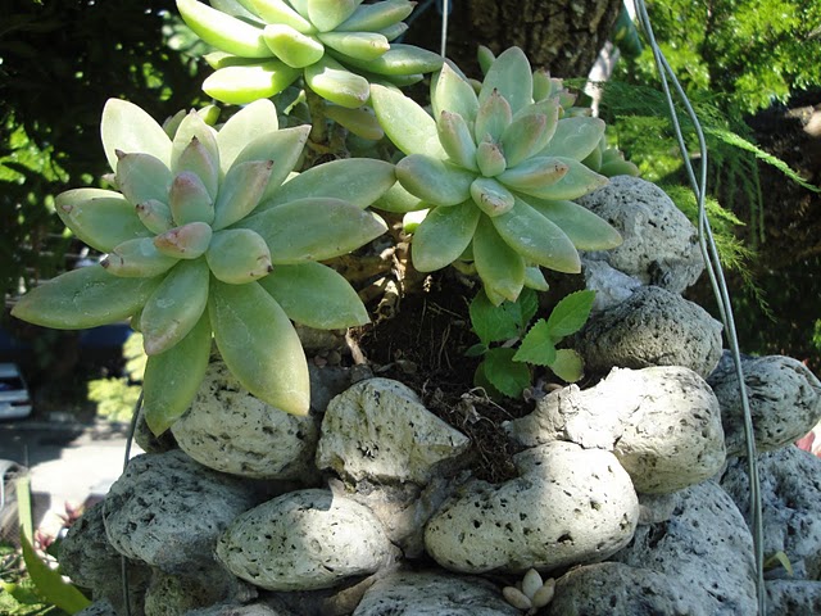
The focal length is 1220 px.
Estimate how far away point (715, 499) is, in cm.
56.4
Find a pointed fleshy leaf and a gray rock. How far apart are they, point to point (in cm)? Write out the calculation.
Pointed fleshy leaf: at (84, 299), depth ≈ 43.3 cm
Gray rock: at (538, 513), depth ≈ 47.6 cm
Offset across the image ≈ 18.6 cm
Depth offset = 47.6 - 43.3 = 4.3 cm
Straight-line distance = √(offset across the image² + depth offset²) = √(18.6² + 4.3²) = 19.1 cm
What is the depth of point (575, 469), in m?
0.484
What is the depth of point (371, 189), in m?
0.444
